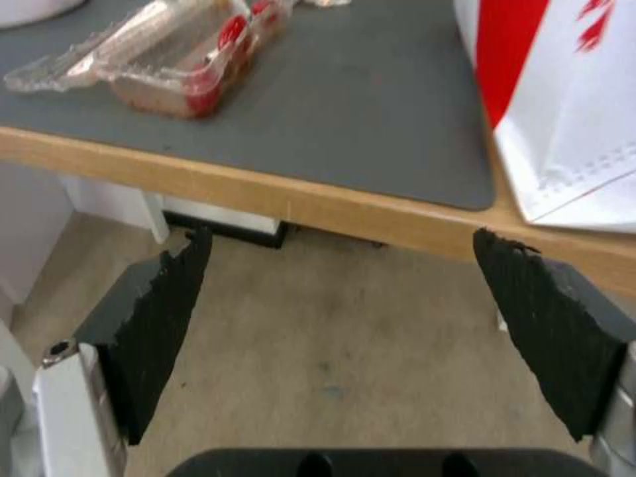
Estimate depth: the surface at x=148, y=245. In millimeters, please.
1279
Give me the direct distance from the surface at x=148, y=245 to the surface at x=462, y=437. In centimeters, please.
120.8
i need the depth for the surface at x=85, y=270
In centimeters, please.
119.1
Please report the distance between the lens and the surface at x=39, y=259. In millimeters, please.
1193
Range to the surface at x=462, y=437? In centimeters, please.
85.9
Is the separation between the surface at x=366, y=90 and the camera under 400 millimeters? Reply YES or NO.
YES
